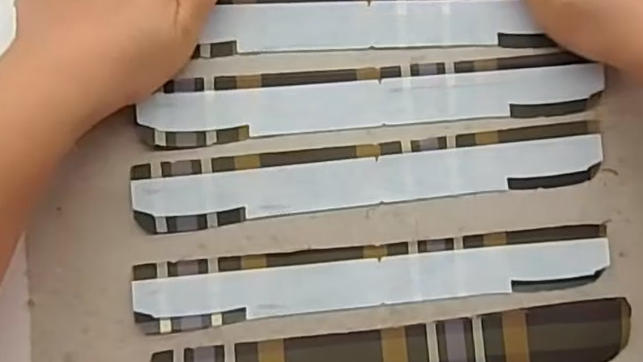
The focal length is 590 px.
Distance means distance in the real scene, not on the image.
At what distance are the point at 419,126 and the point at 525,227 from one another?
85mm

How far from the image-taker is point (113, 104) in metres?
0.287

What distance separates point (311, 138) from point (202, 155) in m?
0.059

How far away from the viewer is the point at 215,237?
1.062 feet

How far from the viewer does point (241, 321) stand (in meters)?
0.322

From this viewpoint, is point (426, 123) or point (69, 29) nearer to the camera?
point (69, 29)

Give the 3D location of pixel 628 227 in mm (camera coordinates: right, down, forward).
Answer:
(182, 28, 334)

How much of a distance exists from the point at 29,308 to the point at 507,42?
0.298 meters

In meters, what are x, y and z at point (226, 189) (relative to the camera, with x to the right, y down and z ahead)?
(-0.051, 0.004, 0.322)

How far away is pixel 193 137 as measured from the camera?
321 mm

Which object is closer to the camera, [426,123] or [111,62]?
[111,62]

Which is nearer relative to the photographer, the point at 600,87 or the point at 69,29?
the point at 69,29

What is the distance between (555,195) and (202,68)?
214 mm

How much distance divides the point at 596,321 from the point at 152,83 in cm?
27.4

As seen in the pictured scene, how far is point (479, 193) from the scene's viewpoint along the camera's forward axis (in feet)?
1.090

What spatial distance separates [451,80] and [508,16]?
0.168ft

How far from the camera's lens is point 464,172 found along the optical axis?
0.331 m

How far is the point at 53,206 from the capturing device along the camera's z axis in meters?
0.318

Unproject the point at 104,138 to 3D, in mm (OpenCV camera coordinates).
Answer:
(-114, -23, 319)

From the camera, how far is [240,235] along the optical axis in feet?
1.067

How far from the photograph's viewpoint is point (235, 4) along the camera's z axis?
12.80 inches
